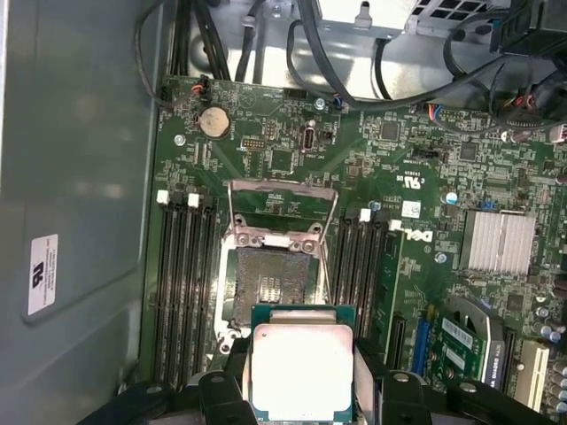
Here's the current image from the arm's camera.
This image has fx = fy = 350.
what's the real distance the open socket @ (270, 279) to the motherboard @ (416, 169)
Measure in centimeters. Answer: 13.1 cm
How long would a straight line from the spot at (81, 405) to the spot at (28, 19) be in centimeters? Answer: 18.2 cm
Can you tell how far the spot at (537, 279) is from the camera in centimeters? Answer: 25.9 cm
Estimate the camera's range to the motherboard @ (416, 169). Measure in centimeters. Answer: 25.1 cm
